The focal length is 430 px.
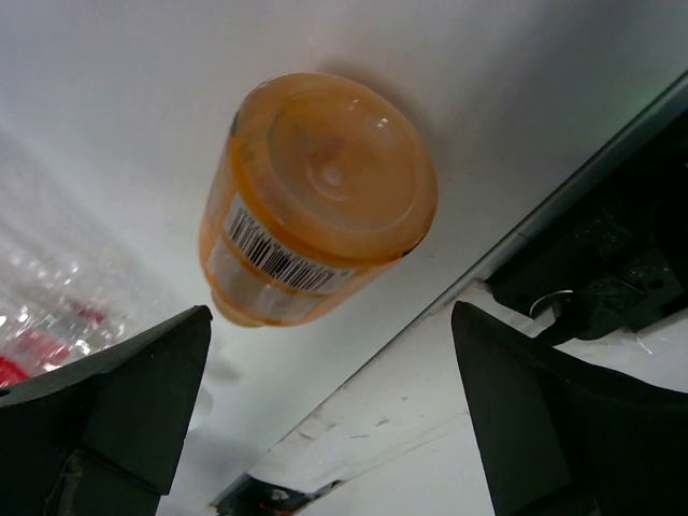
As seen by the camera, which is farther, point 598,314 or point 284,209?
point 598,314

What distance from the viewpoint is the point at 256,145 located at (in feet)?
0.352

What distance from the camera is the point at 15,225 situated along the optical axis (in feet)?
0.695

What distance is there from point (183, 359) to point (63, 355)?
6.80 inches

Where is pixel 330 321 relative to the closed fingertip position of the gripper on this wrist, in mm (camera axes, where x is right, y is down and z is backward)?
(-4, 18, -109)

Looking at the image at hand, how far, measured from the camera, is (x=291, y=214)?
0.343 ft

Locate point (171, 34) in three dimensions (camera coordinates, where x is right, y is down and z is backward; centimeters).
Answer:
(-6.2, -8.0, -14.9)

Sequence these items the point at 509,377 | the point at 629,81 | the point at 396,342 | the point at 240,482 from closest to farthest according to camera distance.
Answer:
the point at 509,377, the point at 629,81, the point at 396,342, the point at 240,482

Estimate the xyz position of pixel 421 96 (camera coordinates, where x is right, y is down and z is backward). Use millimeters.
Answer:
(28, -60, -154)

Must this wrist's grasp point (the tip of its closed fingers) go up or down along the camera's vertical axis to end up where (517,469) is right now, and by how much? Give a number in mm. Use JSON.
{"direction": "down", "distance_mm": 28}

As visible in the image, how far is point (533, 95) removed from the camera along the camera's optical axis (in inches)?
5.85

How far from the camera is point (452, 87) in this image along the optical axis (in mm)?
150

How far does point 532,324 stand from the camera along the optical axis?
22.7cm

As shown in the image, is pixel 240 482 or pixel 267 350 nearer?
pixel 267 350

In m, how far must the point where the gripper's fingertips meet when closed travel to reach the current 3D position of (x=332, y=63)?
0.089

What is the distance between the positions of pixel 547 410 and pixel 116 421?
88mm

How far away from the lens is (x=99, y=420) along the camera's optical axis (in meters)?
0.083

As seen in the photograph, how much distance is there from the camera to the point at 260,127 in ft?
0.360

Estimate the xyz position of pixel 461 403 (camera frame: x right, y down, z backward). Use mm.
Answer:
(85, 105, -311)

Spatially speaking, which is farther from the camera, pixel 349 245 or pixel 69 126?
pixel 69 126

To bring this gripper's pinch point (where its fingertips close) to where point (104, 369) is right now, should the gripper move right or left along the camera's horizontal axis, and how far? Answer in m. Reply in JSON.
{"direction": "left", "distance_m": 0.046}

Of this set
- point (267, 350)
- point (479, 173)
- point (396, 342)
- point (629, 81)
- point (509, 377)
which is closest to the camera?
point (509, 377)

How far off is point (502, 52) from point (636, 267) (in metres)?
0.122

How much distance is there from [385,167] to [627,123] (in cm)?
9.6

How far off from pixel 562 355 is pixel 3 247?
266 millimetres

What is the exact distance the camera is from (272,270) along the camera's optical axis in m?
0.119

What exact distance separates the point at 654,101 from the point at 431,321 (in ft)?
0.482
